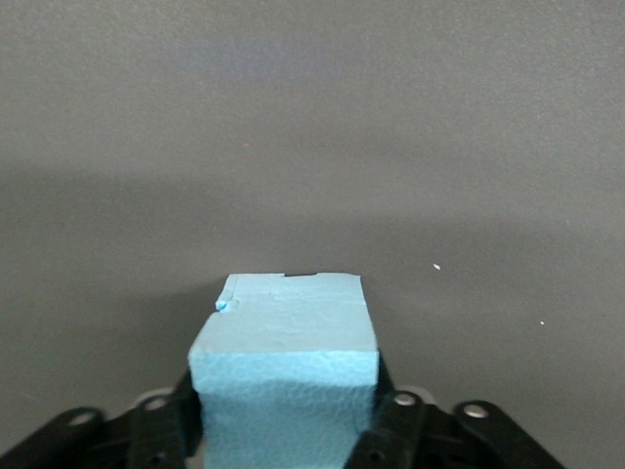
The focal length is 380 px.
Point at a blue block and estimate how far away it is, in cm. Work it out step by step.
Position in the image: (283, 361)
Edge pixels: (191, 371), (377, 371)
Span in the image = 377 - 191 = 186 px
Actual span ≈ 5.8 cm
Depth = focal length × actual span / span in the image = 380 × 5.8 / 186 = 11.8 cm
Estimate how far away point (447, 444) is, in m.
0.102
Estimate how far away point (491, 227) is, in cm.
16.6
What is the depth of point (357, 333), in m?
0.127
